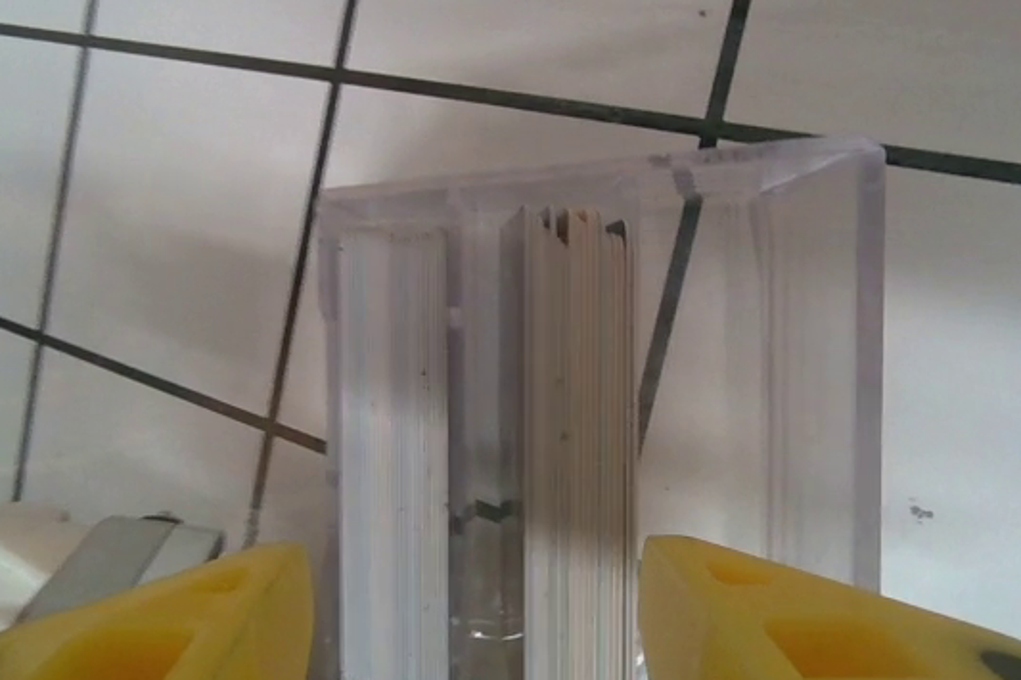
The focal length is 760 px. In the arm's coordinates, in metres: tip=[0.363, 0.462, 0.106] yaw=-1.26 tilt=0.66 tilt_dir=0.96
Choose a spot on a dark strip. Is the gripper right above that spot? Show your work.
Dark strip: at (71, 129)
Where the gripper would land: (555, 520)
Gap right in the image ≈ -0.181 m
Gap up in the image ≈ 0.099 m
Image right, in the arm's axes = (cos(yaw), sin(yaw)) = (cos(-1.26), sin(-1.26)) = (0.306, -0.952)
Image up, in the arm's axes = (-sin(yaw), cos(yaw)) = (0.952, 0.306)
Move = gap right × image right + gap up × image up = -0.181 × (0.306, -0.952) + 0.099 × (0.952, 0.306) = (0.039, 0.203) m
Target = tip + move = (0.363, 0.462) + (0.039, 0.203) = (0.402, 0.665) m
Distance to move = √(0.039² + 0.203²) = 0.207 m
Lined up (within 0.02 m)? 0.207 ≥ 0.02, so no
